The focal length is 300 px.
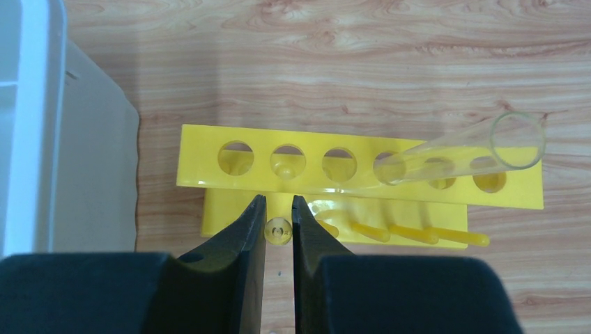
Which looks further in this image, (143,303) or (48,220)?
(48,220)

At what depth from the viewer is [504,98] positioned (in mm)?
293

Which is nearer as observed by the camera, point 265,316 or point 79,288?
point 79,288

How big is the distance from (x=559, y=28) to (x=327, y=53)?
243mm

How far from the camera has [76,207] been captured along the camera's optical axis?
0.163m

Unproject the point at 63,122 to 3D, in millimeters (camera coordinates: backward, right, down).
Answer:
(-151, -117, -22)

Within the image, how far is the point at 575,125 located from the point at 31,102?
424 millimetres

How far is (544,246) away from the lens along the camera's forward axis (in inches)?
10.81

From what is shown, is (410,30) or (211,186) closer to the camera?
(211,186)

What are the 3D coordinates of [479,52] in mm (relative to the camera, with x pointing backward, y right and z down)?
(-299, 188, -114)

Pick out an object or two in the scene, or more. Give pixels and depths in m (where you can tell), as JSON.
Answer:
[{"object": "yellow rack", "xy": [209, 167], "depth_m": 0.180}, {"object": "uncapped clear tube", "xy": [460, 149]}]

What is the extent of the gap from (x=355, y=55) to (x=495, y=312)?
0.960 ft

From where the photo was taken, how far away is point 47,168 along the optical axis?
12.8 centimetres

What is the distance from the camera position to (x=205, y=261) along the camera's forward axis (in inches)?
2.80

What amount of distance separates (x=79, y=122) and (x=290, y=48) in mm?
193

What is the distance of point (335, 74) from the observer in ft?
0.948

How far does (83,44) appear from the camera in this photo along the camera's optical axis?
28.2 cm

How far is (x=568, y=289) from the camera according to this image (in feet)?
0.885
